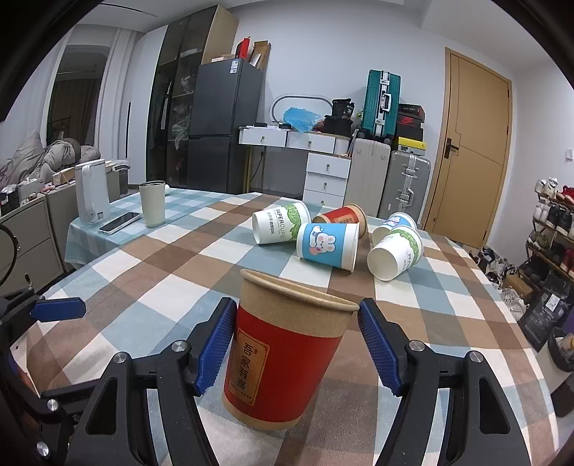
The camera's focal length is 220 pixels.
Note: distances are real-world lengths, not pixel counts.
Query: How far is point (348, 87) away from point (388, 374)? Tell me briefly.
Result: Between point (348, 87) and point (388, 374), the distance is 2.36m.
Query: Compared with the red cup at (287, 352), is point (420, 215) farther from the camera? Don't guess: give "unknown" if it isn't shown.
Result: yes
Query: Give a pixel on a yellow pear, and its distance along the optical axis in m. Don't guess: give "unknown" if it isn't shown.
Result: unknown
